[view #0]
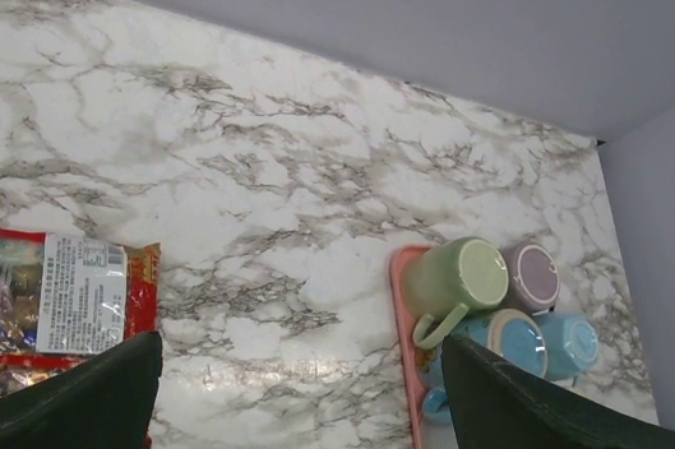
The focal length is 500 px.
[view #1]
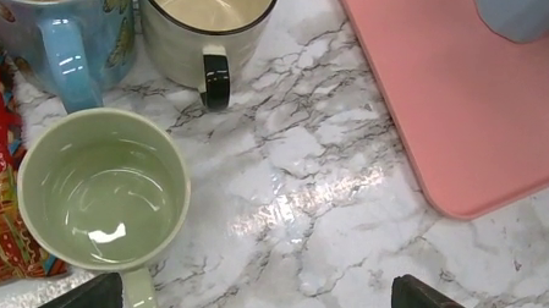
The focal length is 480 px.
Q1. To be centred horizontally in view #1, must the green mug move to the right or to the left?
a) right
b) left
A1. a

